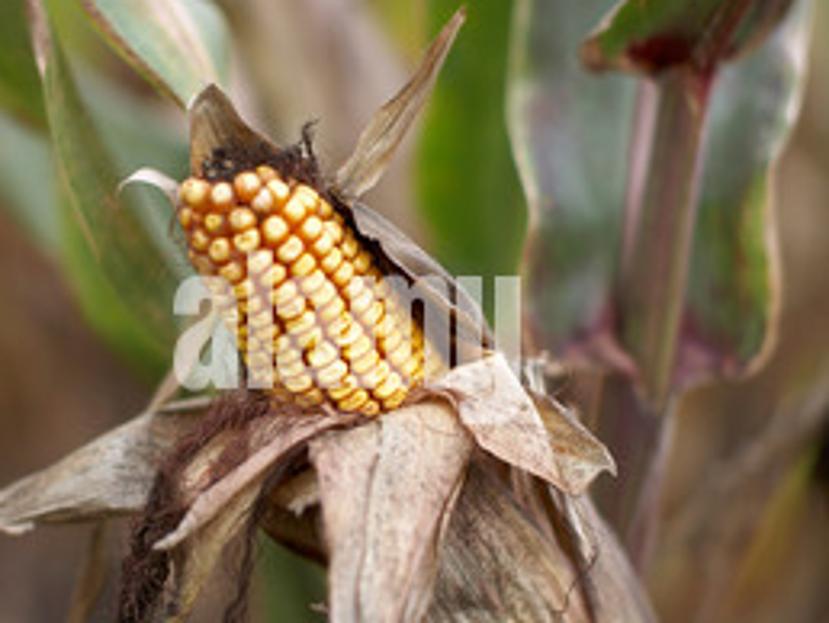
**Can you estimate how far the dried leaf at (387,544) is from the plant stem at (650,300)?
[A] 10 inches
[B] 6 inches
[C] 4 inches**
B

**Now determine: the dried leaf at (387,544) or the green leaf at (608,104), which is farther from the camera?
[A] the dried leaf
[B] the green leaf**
B

